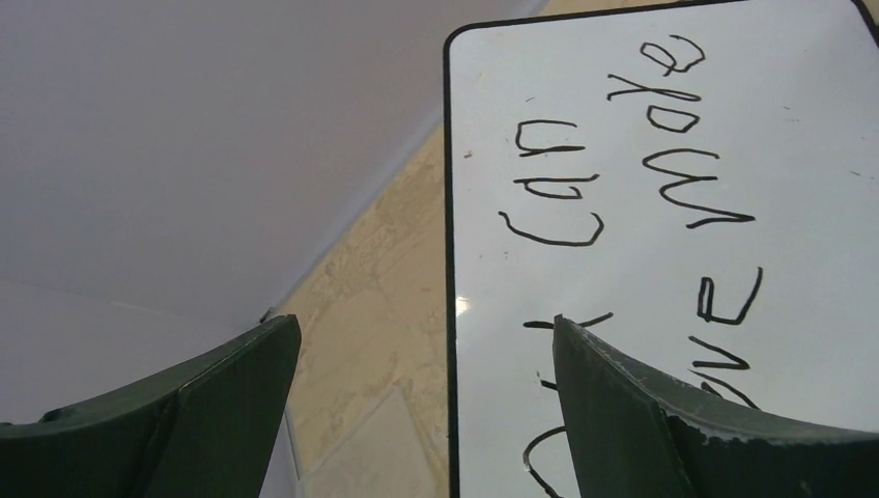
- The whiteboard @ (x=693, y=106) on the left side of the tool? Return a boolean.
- false
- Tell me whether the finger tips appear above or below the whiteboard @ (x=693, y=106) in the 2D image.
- below
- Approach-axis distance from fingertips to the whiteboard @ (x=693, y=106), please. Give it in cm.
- about 18.9 centimeters
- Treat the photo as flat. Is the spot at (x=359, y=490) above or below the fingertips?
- below
